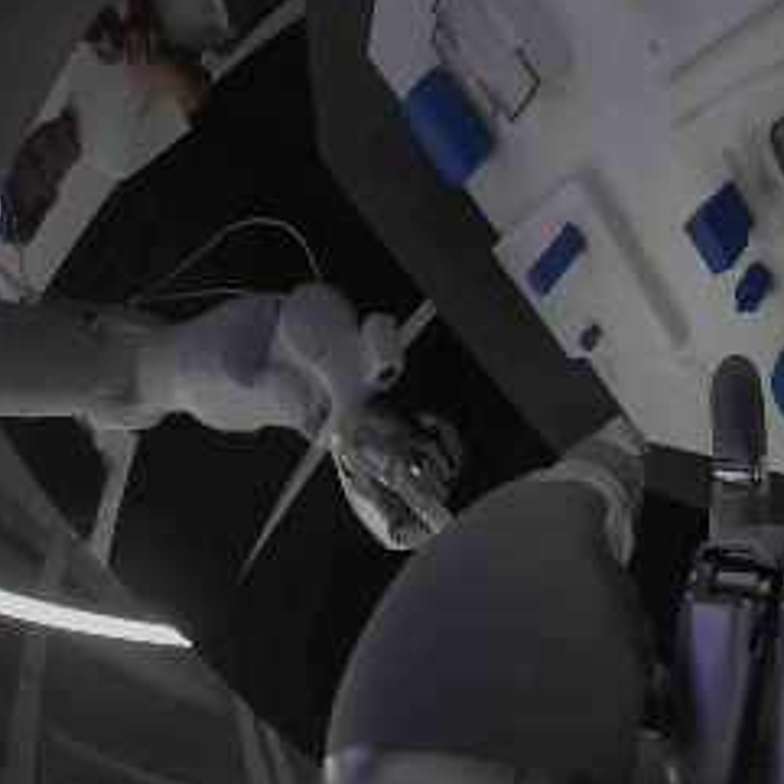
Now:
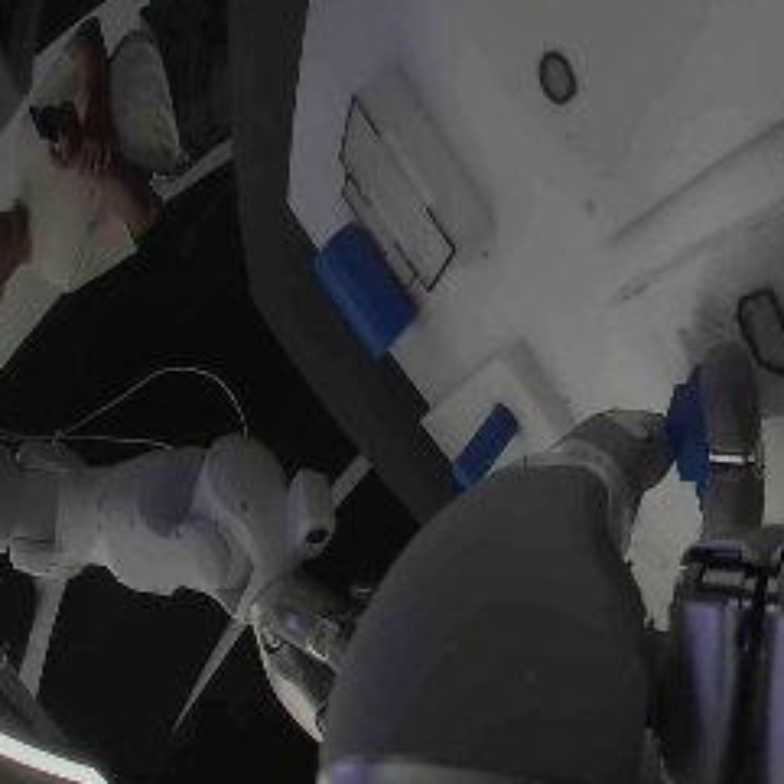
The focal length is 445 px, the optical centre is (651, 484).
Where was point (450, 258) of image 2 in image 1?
[533, 91]
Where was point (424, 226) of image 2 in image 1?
[510, 64]
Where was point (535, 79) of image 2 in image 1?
out of view
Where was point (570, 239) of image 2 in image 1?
[637, 75]
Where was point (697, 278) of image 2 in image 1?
[739, 106]
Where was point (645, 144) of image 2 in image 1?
[699, 0]
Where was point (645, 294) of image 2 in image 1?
[698, 119]
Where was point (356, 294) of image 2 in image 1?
[441, 127]
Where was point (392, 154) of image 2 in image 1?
[483, 4]
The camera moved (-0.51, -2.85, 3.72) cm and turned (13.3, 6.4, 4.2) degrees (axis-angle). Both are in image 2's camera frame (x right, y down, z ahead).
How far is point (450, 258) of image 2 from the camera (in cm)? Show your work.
In image 1: (533, 91)
Lens distortion: too large to triangulate
Estimated depth ≈ 15.7 cm
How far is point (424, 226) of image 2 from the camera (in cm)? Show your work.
In image 1: (510, 64)
Lens distortion: too large to triangulate
Estimated depth ≈ 15.3 cm
